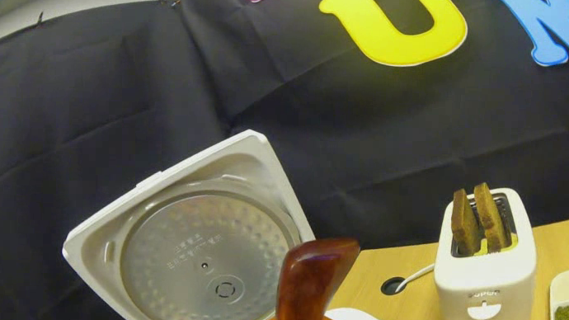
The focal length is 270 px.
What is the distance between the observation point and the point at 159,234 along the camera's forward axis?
0.201 meters

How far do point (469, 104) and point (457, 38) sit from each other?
7.49 inches

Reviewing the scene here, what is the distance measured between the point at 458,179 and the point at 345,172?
12.51 inches

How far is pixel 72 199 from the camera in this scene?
2.037 ft

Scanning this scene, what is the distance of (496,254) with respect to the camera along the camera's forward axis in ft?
0.693

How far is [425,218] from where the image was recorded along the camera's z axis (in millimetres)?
679

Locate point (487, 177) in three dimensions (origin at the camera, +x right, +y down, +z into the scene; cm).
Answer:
(51.1, 2.4, 53.0)

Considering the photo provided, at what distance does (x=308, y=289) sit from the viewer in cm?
8.6

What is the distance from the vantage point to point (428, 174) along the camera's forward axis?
2.092 feet

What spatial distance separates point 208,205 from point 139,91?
31.96 inches

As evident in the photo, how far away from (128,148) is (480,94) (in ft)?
3.297

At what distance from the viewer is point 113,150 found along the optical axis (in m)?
0.731

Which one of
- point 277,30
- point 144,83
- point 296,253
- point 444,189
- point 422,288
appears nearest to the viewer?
point 296,253

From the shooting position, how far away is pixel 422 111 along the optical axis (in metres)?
0.589

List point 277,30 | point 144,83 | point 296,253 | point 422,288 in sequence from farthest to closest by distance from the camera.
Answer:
point 144,83 > point 277,30 > point 422,288 > point 296,253

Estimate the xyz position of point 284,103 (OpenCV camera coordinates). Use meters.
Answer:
(0.000, -0.189, 0.766)

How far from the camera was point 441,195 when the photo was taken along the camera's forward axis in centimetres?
63.7

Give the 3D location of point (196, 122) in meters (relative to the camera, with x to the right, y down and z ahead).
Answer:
(-0.301, -0.156, 0.884)

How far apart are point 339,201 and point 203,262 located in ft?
1.997

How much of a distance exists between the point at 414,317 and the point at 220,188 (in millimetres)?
412

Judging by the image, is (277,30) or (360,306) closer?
(360,306)

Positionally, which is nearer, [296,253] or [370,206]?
[296,253]

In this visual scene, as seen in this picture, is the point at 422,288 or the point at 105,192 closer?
the point at 422,288
